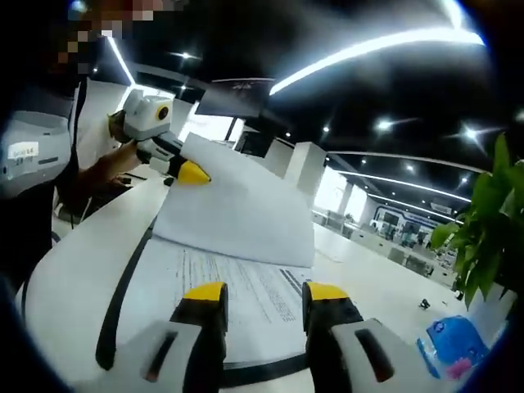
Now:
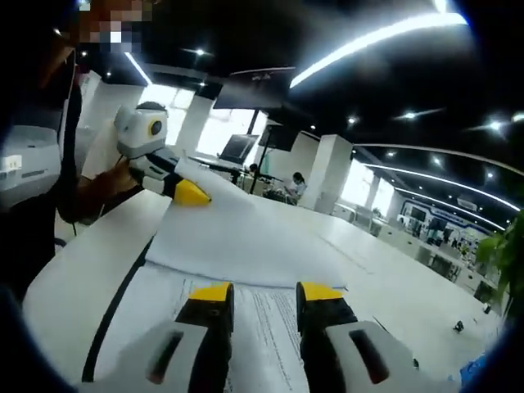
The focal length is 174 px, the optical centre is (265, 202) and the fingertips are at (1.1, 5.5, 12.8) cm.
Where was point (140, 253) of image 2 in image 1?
[143, 234]
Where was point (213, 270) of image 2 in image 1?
[214, 244]
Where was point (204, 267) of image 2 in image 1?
[206, 241]
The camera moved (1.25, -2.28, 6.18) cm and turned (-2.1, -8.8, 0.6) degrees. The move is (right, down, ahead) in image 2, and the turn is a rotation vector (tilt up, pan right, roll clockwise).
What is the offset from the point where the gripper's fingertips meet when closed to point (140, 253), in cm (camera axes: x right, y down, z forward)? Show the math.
In image 1: (143, 234)
Lens distortion: too large to triangulate
Depth by eye ≈ 17.6 cm
Right of the camera ≈ -16.3 cm
Down from the camera ≈ 6.6 cm
Offset = (right, down, depth) − fingertips = (-16.3, 6.6, 17.6) − (1.1, 5.5, 12.8) = (-17.4, 1.1, 4.8) cm
Would closing now pinch that exact spot? no
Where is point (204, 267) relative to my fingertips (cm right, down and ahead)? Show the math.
In image 1: (206, 241)
Lens distortion: too large to triangulate
Depth by eye ≈ 18.8 cm
Right of the camera ≈ -7.3 cm
Down from the camera ≈ 7.7 cm
Offset = (right, down, depth) − fingertips = (-7.3, 7.7, 18.8) − (1.1, 5.5, 12.8) = (-8.4, 2.2, 6.0) cm
Would closing now pinch that exact spot? no
